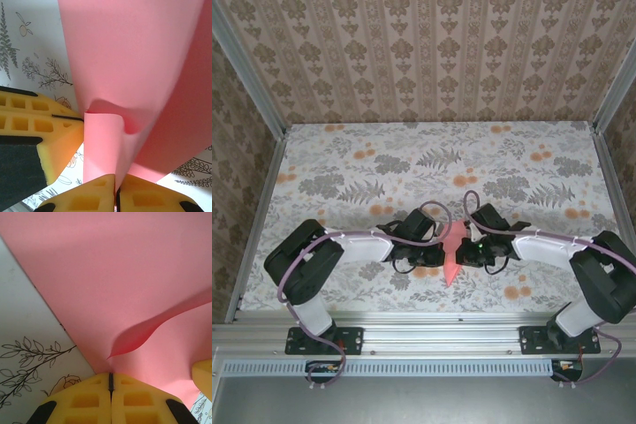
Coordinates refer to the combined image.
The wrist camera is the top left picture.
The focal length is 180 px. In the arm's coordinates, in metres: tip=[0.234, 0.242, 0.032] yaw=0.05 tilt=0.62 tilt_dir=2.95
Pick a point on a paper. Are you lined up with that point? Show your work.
Paper: pixel (160, 70)
Going straight down, the gripper lands at: (133, 165)
Gap right in the picture ≈ 0.012 m
Gap up in the picture ≈ 0.054 m
Picture right, in the arm's axes = (cos(yaw), sin(yaw)) = (cos(0.05), sin(0.05)) = (0.999, 0.050)
Picture up, in the arm's axes = (-sin(yaw), cos(yaw)) = (-0.050, 0.999)
Move = gap right × picture right + gap up × picture up = 0.012 × (0.999, 0.050) + 0.054 × (-0.050, 0.999) = (0.009, 0.055) m
Goal = tip + move = (0.234, 0.242) + (0.009, 0.055) = (0.243, 0.297) m
Distance to move = √(0.009² + 0.055²) = 0.056 m
Lined up (within 0.02 m)? 0.056 ≥ 0.02, so no
